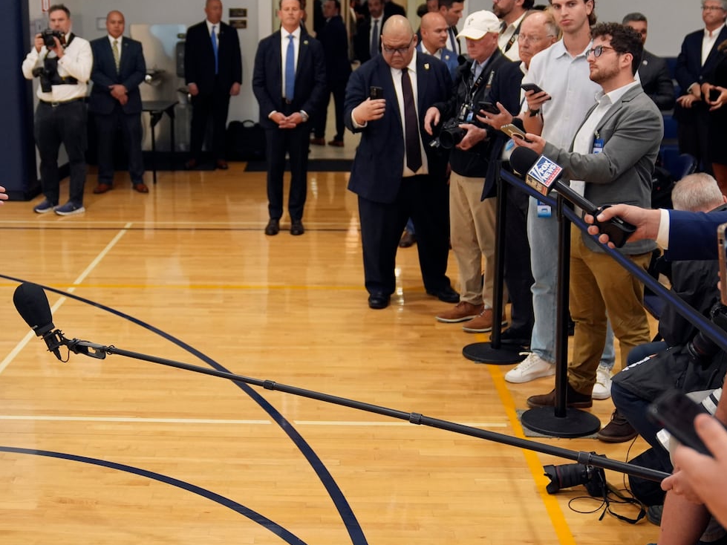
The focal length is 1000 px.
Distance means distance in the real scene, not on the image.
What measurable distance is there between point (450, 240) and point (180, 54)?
6321 millimetres

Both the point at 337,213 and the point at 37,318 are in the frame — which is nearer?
the point at 37,318

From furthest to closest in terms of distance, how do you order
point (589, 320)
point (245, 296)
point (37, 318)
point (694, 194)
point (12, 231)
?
point (12, 231) > point (245, 296) > point (589, 320) > point (694, 194) > point (37, 318)

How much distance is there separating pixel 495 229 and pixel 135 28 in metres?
7.72

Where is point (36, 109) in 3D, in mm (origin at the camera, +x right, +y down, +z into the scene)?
(-3167, -1580, 9558)

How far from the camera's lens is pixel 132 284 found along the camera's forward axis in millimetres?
6944

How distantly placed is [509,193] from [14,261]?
156 inches

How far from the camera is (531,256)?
5.27 meters

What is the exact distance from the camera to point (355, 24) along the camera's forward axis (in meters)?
18.7

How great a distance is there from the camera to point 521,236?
566 centimetres

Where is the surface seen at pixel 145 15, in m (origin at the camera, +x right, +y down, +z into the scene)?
(-2.64, -3.11, 11.95)

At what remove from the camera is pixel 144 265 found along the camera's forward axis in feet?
24.5

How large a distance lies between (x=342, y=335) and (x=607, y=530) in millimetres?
2521

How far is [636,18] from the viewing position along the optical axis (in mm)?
8824

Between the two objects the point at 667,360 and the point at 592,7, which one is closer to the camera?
the point at 667,360

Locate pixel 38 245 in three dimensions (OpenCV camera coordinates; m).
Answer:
(-2.63, -0.22, 8.01)

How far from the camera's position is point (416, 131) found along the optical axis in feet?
20.6

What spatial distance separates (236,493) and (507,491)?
1.09 meters

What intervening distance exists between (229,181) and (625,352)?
275 inches

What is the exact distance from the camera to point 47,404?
4.89 m

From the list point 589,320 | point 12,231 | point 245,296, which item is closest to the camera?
point 589,320

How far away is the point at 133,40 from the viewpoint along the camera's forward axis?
10347 mm

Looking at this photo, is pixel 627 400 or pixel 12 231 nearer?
pixel 627 400
